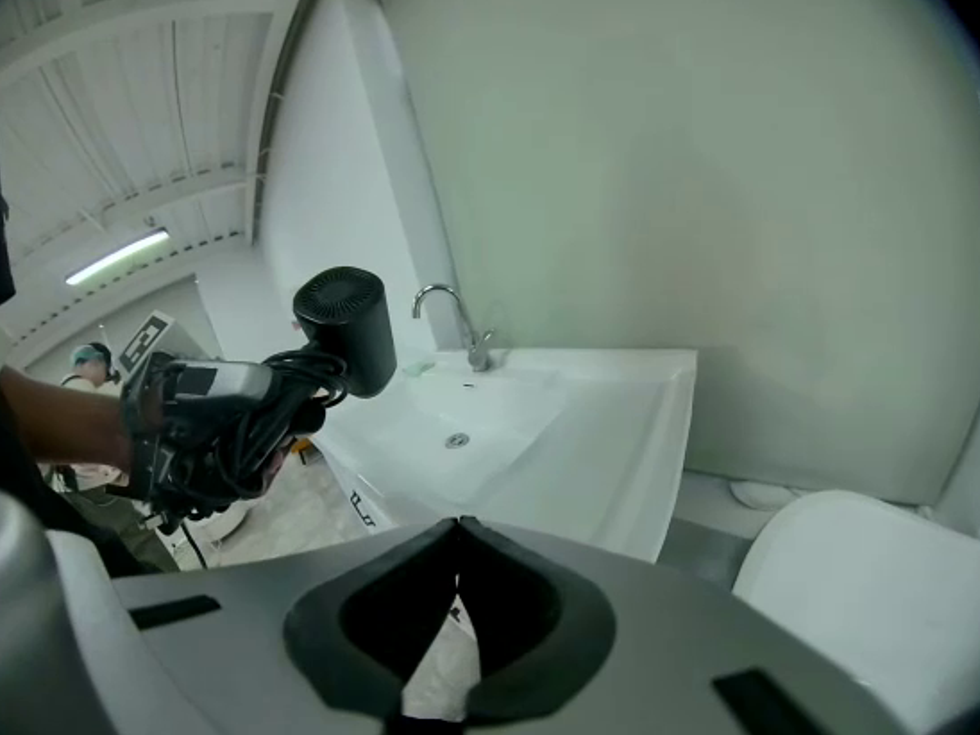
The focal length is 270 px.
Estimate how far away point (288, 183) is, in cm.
132.2
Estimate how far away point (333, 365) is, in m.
0.201
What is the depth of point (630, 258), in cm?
51.9
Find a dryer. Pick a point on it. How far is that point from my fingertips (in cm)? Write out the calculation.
Where the fingertips would meet: pixel (447, 509), depth: about 10.7 cm
Dryer: pixel (344, 326), depth: about 18.2 cm
Ahead = object depth - fingertip depth = 18.2 - 10.7 = 7.5 cm
Right of the fingertips: about -7.9 cm
Down from the fingertips: about -9.3 cm
Distance = sqrt(ahead^2 + right^2 + down^2) = sqrt(7.5^2 + (-7.9)^2 + (-9.3)^2) = 14.3 cm
